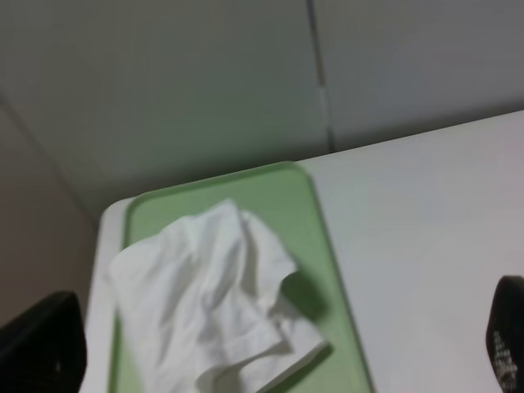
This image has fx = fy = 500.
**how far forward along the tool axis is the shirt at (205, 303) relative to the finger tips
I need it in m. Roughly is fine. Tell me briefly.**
Roughly 0.28 m ahead of the tips.

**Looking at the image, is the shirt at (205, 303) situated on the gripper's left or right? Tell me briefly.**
left

